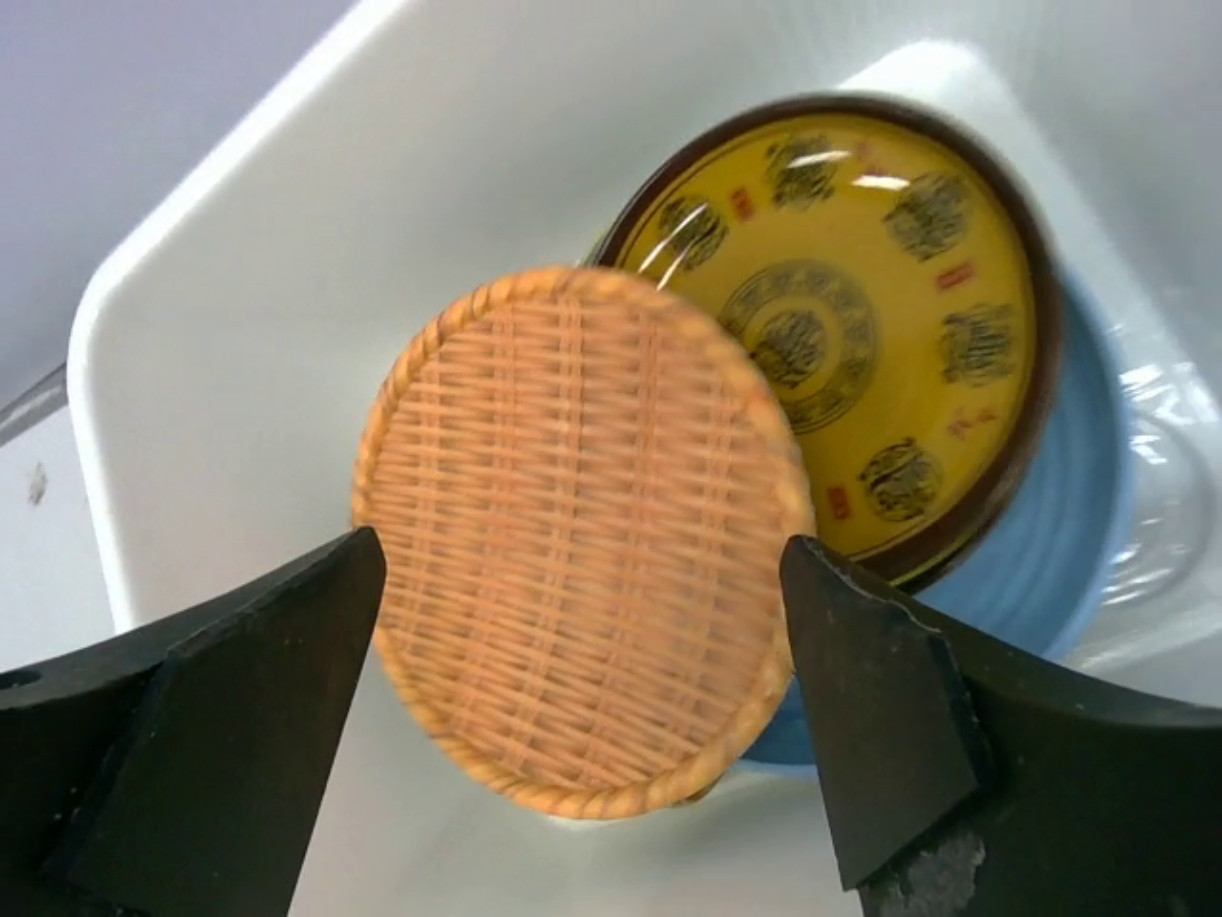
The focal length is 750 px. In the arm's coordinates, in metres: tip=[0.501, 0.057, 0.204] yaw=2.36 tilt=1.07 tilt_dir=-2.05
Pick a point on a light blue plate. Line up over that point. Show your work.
Light blue plate: at (1028, 587)
Spot straight below the gripper: (709, 553)
Offset right in the image ~ 0.079 m
Offset up in the image ~ -0.009 m
Image right, in the arm's axes = (cos(yaw), sin(yaw)) = (cos(2.36), sin(2.36)) = (-0.710, 0.704)
Image up, in the arm's axes = (-sin(yaw), cos(yaw)) = (-0.704, -0.710)
Move = offset right * image right + offset up * image up = 0.079 * (-0.710, 0.704) + (-0.009) * (-0.704, -0.710) = (-0.050, 0.062) m
Goal = tip + move = (0.501, 0.057) + (-0.050, 0.062) = (0.451, 0.119) m
Distance to move = sqrt((-0.050)**2 + 0.062**2) = 0.080 m
Lined up before moving (within 0.02 m)? 0.080 >= 0.02, so no
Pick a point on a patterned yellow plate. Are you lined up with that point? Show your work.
Patterned yellow plate: at (854, 239)
Spot straight below the gripper: (709, 553)
Offset right in the image ~ 0.039 m
Offset up in the image ~ 0.091 m
Image right, in the arm's axes = (cos(yaw), sin(yaw)) = (cos(2.36), sin(2.36)) = (-0.710, 0.704)
Image up, in the arm's axes = (-sin(yaw), cos(yaw)) = (-0.704, -0.710)
Move = offset right * image right + offset up * image up = 0.039 * (-0.710, 0.704) + 0.091 * (-0.704, -0.710) = (-0.092, -0.037) m
Goal = tip + move = (0.501, 0.057) + (-0.092, -0.037) = (0.409, 0.020) m
Distance to move = sqrt((-0.092)**2 + (-0.037)**2) = 0.099 m
Lined up (within 0.02 m)? 0.099 >= 0.02, so no
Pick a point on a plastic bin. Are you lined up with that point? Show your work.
Plastic bin: at (451, 144)
Spot straight below the gripper: (709, 553)
Offset right in the image ~ -0.091 m
Offset up in the image ~ 0.141 m
Image right, in the arm's axes = (cos(yaw), sin(yaw)) = (cos(2.36), sin(2.36)) = (-0.710, 0.704)
Image up, in the arm's axes = (-sin(yaw), cos(yaw)) = (-0.704, -0.710)
Move = offset right * image right + offset up * image up = -0.091 * (-0.710, 0.704) + 0.141 * (-0.704, -0.710) = (-0.035, -0.164) m
Goal = tip + move = (0.501, 0.057) + (-0.035, -0.164) = (0.466, -0.107) m
Distance to move = sqrt((-0.035)**2 + (-0.164)**2) = 0.168 m
Lined up (within 0.02 m)? 0.168 >= 0.02, so no
